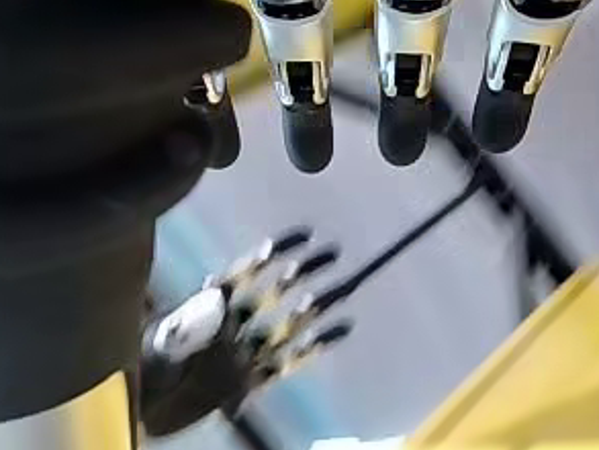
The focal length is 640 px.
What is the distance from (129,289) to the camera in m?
0.07

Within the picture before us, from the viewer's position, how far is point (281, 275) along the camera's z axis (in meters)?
0.39

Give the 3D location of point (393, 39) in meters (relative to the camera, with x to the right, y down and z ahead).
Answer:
(0.024, -0.046, 0.162)

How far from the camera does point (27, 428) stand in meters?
0.07

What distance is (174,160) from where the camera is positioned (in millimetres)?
66

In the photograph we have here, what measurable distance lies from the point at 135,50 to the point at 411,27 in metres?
0.11

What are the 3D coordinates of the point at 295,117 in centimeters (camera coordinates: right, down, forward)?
(-0.1, -3.0, 18.4)

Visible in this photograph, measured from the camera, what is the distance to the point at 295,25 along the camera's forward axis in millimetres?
150

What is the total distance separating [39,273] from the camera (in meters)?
0.06

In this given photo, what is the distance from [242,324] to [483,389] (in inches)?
10.43

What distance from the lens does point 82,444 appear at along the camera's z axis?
0.256 ft

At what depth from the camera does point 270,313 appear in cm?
38.8

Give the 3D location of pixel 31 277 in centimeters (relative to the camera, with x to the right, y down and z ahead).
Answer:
(-2.5, 0.5, 6.4)

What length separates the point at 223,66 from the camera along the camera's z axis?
0.217 ft

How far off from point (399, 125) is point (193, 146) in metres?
0.13
